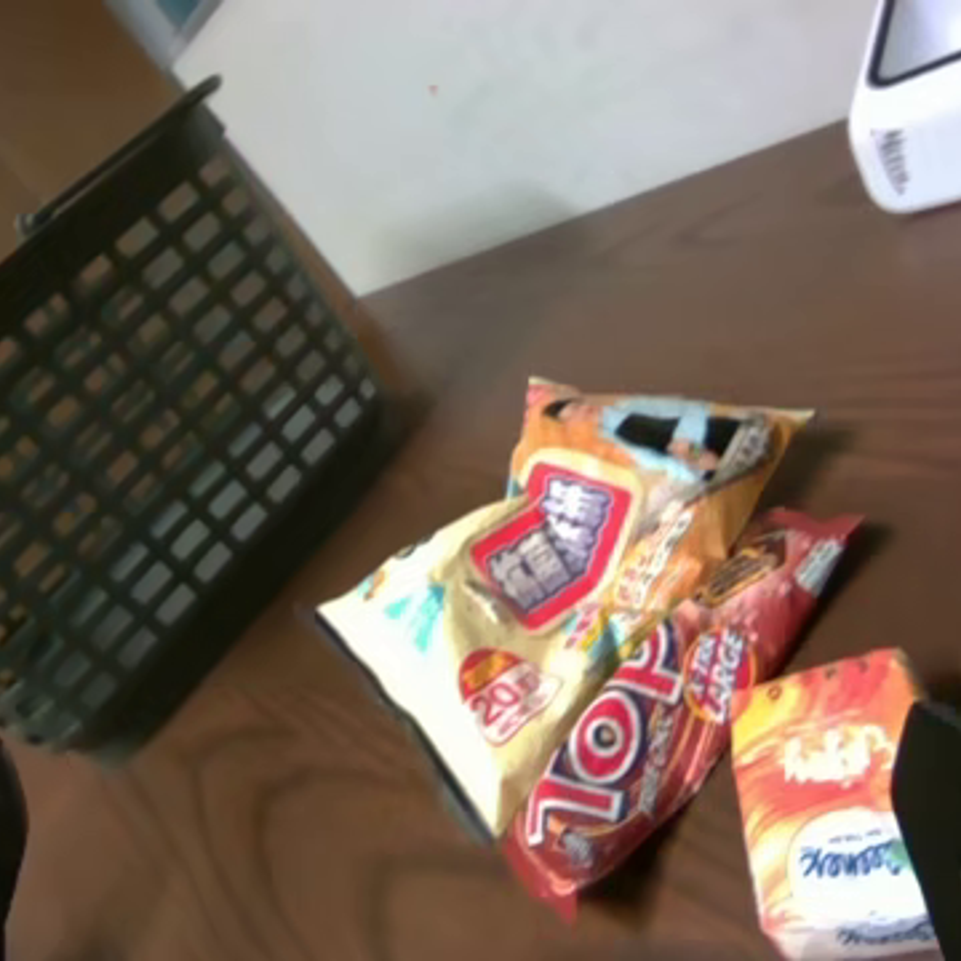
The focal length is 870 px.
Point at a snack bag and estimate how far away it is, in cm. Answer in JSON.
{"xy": [642, 748], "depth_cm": 28.7}
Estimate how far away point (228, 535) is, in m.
0.574
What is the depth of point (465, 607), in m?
0.336
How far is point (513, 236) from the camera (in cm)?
89.0
